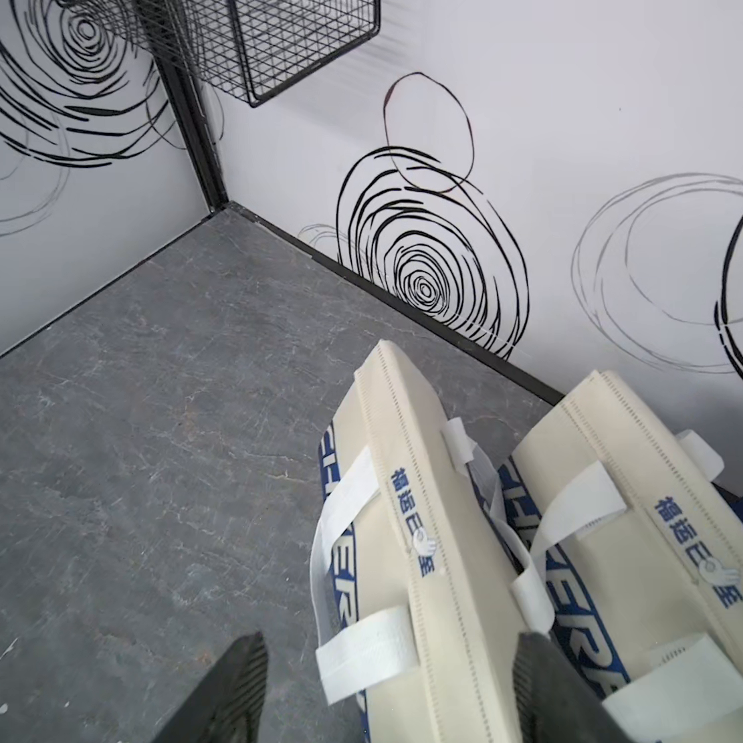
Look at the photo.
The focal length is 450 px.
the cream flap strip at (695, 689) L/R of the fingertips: right
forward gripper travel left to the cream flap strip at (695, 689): 6.5 centimeters
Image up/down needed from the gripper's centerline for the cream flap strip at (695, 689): down
